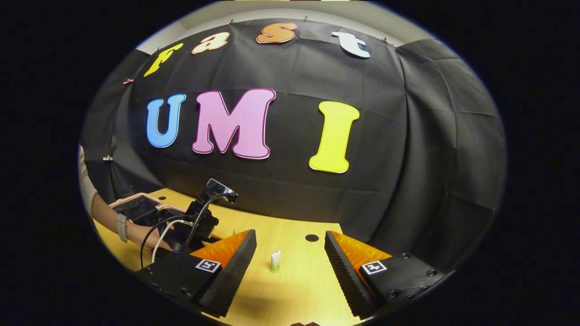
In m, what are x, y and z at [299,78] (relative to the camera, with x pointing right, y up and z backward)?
(0.033, 0.400, -0.470)

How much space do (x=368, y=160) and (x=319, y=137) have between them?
232mm

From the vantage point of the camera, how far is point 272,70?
0.460 meters

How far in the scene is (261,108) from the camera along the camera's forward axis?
0.494m

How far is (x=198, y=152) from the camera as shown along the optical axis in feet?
1.734

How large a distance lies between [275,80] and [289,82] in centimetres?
5.4

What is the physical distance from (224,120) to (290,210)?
19.94 inches

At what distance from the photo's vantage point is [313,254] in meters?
0.402

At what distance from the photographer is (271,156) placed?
0.537 meters

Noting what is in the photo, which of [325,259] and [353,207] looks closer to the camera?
[325,259]

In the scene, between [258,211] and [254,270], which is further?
[258,211]

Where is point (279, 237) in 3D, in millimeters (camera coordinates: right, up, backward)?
(-42, -306, -489)

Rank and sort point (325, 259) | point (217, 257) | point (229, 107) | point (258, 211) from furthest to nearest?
point (258, 211), point (229, 107), point (325, 259), point (217, 257)

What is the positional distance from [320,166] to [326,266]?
1.334ft

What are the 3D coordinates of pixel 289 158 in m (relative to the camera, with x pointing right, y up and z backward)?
(-0.004, 0.036, -0.539)

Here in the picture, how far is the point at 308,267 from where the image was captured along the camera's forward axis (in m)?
0.337

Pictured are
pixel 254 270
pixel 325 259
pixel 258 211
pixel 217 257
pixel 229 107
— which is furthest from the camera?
pixel 258 211

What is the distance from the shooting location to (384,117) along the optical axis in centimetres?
49.8

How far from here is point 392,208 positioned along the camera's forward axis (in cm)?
54.5

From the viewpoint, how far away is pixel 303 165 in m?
0.544

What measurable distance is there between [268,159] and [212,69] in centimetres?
56.0

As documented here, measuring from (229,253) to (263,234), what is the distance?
0.474 meters
